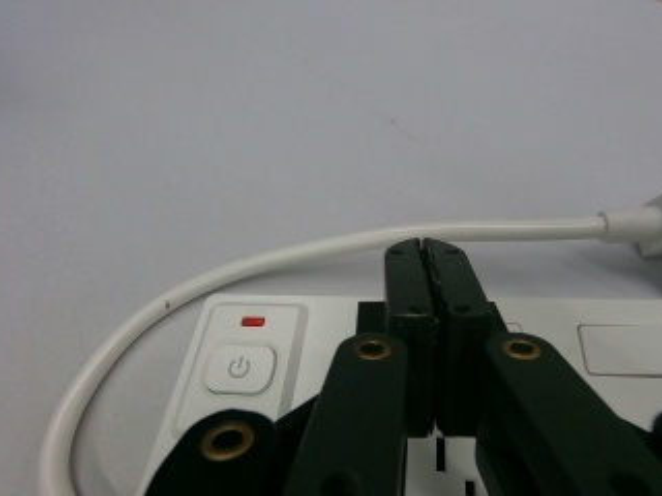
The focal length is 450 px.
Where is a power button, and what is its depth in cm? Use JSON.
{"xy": [241, 370], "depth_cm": 11.6}
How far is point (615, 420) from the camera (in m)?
0.054
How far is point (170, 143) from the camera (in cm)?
22.2
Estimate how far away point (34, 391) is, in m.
0.146
